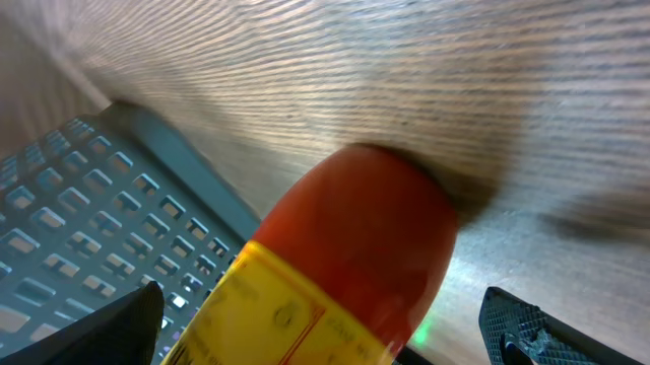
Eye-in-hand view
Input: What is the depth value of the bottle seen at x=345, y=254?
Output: 8.4 centimetres
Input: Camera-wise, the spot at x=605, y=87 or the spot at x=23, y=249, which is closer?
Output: The spot at x=605, y=87
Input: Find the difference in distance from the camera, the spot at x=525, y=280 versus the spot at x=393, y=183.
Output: 2.0 centimetres
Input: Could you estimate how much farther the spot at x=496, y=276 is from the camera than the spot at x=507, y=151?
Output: 4.9 centimetres
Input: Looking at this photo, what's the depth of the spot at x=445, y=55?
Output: 7.0 centimetres
